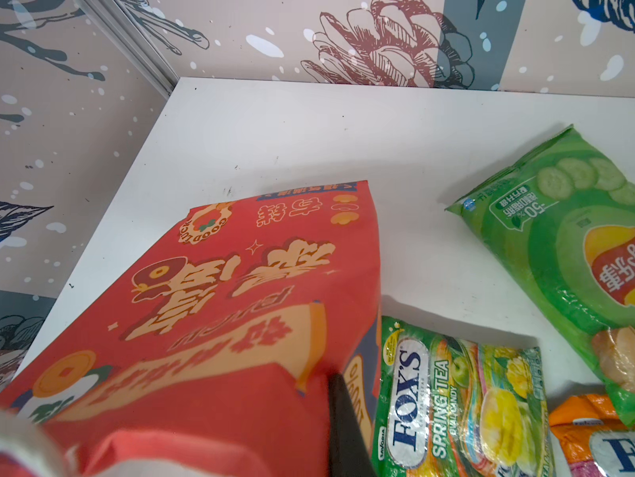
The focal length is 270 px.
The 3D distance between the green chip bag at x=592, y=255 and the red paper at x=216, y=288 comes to 32 centimetres.
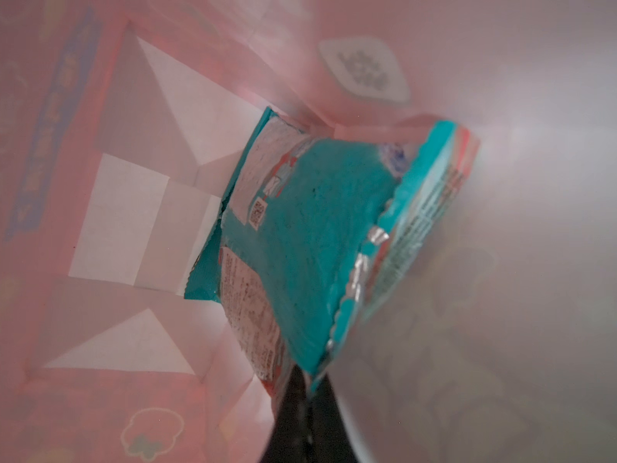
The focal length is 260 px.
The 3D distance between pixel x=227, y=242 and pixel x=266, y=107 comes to 9 centimetres.
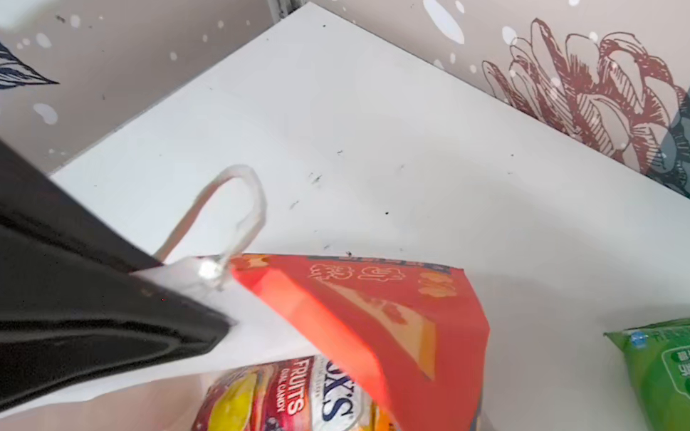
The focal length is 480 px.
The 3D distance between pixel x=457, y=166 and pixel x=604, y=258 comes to 17 centimetres.
